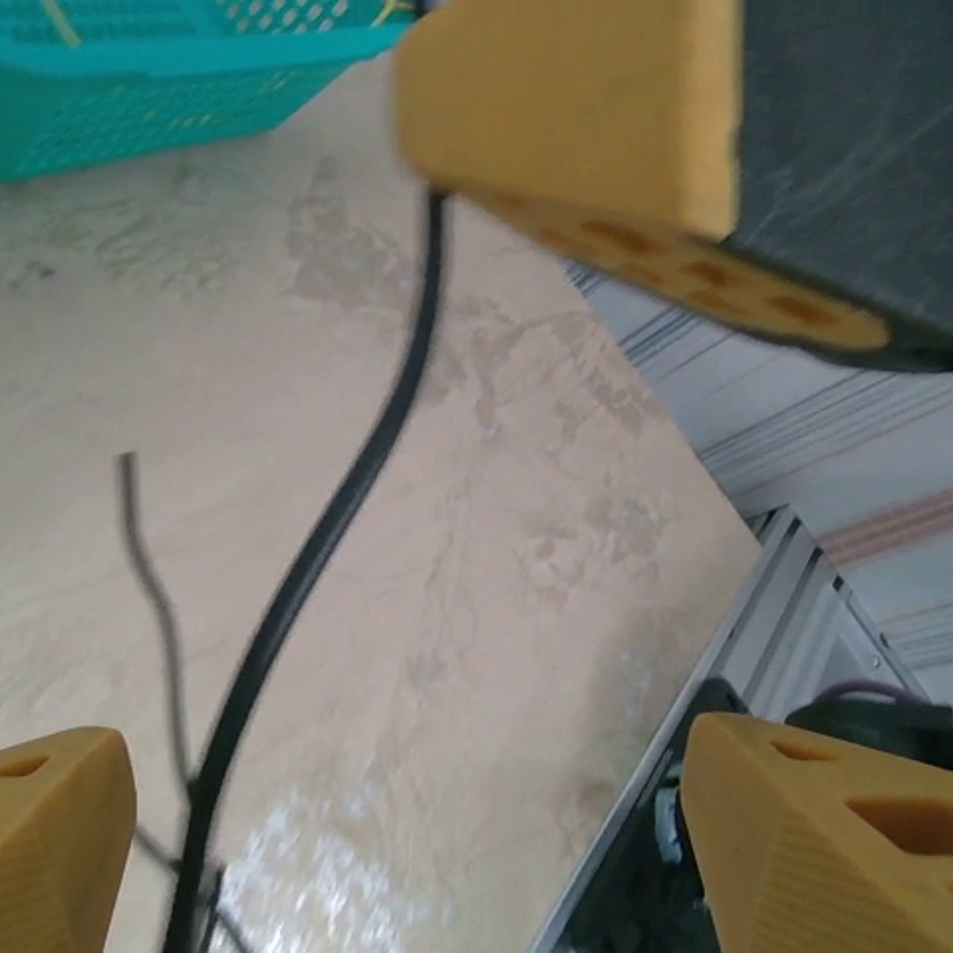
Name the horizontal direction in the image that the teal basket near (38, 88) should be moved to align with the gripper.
right

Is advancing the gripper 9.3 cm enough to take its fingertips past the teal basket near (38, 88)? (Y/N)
N

